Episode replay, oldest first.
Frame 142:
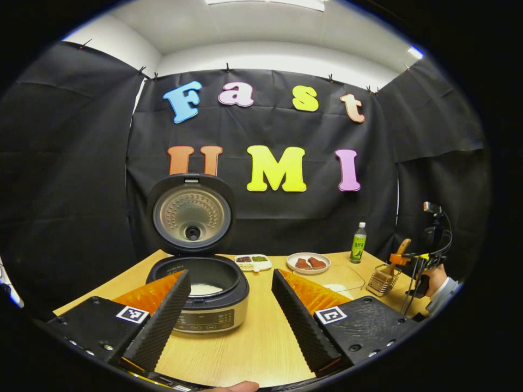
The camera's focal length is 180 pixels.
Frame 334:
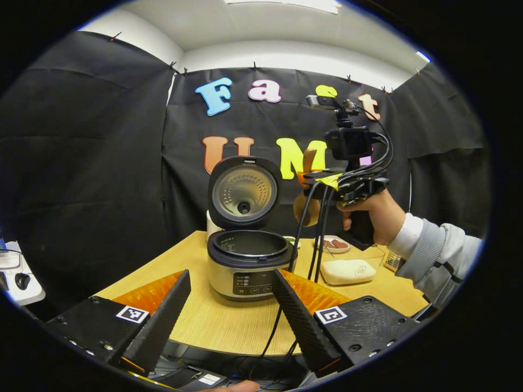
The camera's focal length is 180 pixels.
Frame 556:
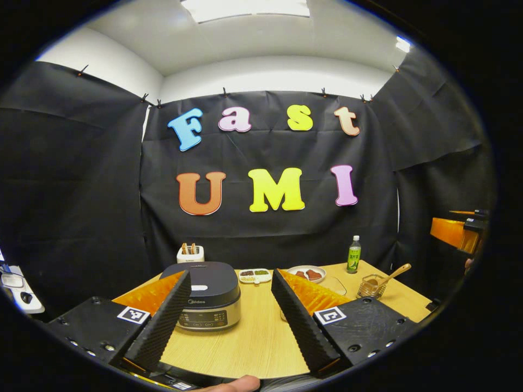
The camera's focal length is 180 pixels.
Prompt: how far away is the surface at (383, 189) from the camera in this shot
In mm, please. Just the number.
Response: 1067

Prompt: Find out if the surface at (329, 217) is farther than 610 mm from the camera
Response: yes

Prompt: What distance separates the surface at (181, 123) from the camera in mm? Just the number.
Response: 1069

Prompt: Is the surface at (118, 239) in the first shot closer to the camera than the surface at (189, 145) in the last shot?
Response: yes

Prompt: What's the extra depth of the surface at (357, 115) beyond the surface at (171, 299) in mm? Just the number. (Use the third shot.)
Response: 1067

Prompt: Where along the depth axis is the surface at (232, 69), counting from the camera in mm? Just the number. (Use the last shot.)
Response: 1617

